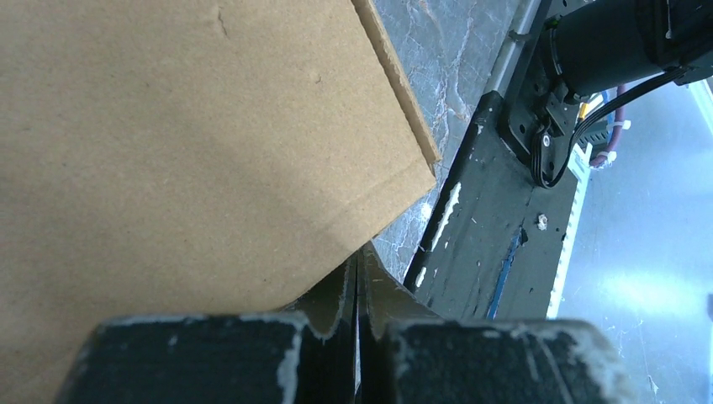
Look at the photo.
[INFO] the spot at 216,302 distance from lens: 9.1 centimeters
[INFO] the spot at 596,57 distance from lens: 24.1 centimeters
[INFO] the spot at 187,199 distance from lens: 8.8 centimeters
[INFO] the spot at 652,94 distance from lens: 41.3 centimeters
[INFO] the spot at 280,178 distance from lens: 10.0 centimeters
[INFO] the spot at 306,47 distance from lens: 10.7 centimeters
